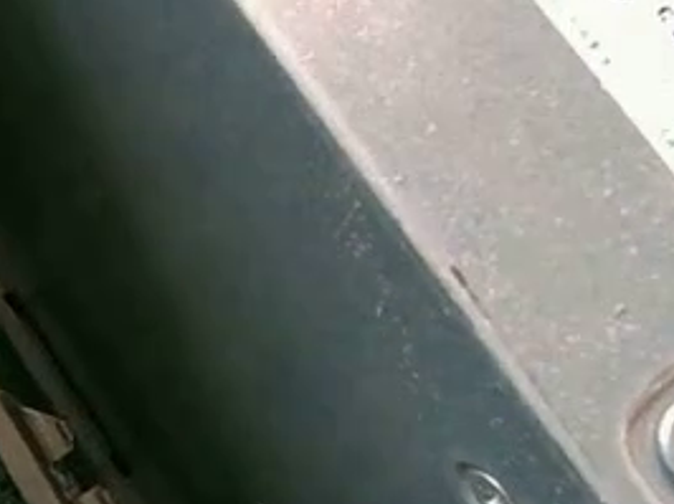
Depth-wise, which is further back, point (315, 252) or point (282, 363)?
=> point (282, 363)
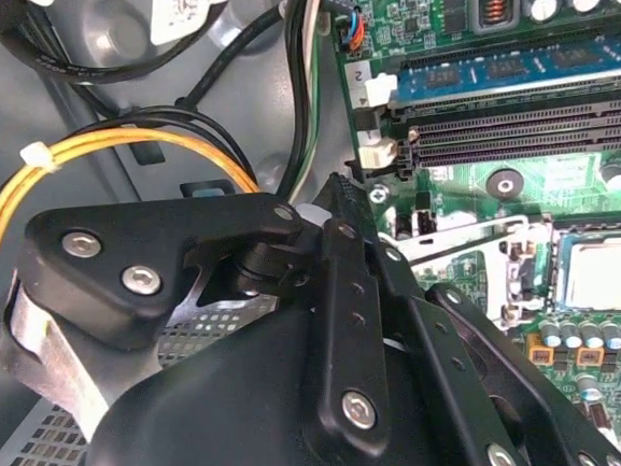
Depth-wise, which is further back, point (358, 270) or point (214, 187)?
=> point (214, 187)
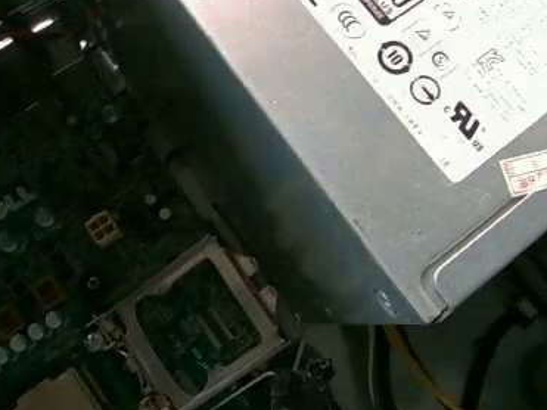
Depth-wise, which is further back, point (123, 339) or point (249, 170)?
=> point (123, 339)
